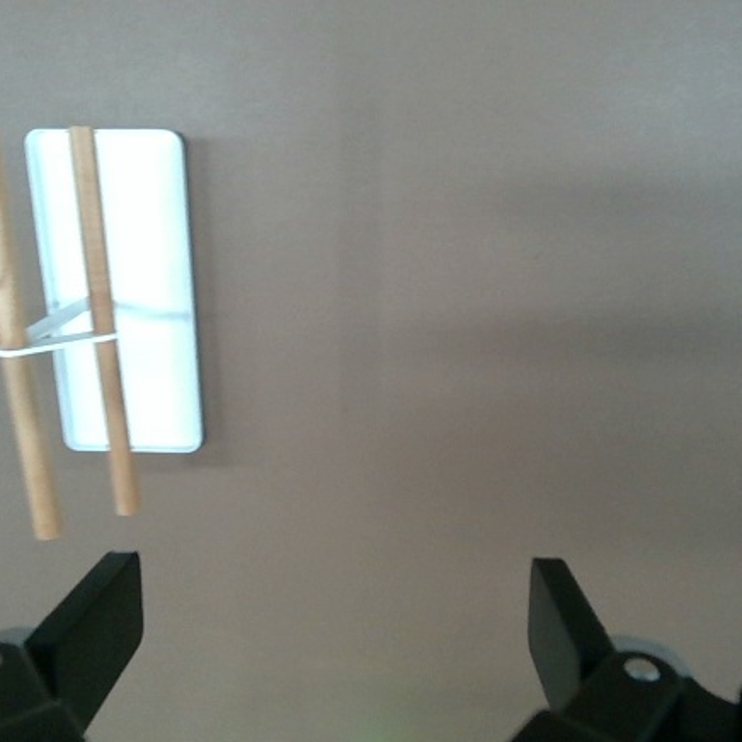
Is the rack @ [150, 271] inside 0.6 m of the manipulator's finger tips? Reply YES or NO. YES
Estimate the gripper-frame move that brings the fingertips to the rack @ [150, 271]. left: 0.155 m, then up: 0.088 m, then forward: 0.321 m
